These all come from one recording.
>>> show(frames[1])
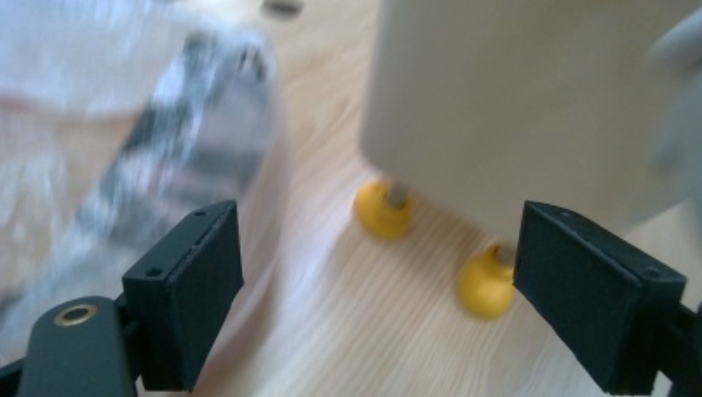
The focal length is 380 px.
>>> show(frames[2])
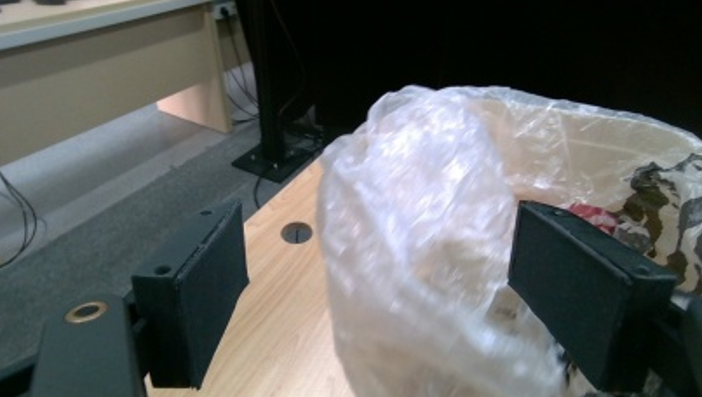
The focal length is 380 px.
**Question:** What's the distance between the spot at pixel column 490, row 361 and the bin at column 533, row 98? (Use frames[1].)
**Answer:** approximately 0.158 meters

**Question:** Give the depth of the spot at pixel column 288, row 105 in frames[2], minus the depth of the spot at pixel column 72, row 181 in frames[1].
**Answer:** 1.494 meters

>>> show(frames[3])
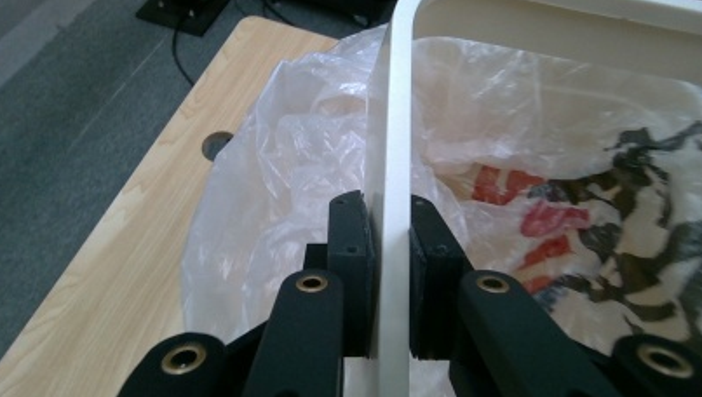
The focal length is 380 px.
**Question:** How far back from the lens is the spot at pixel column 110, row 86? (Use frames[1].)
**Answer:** approximately 0.209 meters

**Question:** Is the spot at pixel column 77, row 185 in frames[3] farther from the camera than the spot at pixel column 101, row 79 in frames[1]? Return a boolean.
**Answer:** true

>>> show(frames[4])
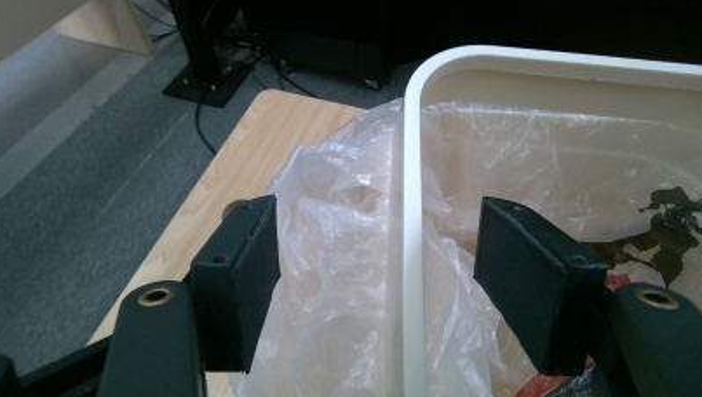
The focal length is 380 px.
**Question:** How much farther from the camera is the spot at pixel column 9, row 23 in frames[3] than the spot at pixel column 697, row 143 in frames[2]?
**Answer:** 1.192 meters

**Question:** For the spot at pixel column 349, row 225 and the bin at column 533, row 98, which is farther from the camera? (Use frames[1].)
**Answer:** the spot at pixel column 349, row 225

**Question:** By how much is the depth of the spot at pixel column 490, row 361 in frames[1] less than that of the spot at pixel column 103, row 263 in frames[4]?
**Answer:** 0.942 meters

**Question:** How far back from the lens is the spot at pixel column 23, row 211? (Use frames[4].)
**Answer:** approximately 1.280 meters

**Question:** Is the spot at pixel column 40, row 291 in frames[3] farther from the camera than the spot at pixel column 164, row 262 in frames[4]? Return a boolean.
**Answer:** true

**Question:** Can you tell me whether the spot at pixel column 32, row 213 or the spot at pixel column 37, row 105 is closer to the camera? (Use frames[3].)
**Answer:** the spot at pixel column 32, row 213

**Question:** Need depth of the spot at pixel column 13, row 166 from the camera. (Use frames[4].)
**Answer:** approximately 1.394 meters

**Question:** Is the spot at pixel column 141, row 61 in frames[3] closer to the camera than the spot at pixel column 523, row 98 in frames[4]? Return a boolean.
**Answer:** false

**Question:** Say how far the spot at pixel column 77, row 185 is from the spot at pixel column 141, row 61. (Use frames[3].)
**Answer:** approximately 0.536 meters

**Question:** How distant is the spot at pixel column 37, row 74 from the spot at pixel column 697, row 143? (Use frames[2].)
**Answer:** approximately 1.682 meters

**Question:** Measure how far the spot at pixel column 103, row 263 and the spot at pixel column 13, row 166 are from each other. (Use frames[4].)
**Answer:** approximately 0.641 meters

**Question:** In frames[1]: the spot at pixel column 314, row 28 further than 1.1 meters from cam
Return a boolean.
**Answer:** false

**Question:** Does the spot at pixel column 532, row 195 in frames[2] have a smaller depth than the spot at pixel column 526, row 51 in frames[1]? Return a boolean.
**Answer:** false

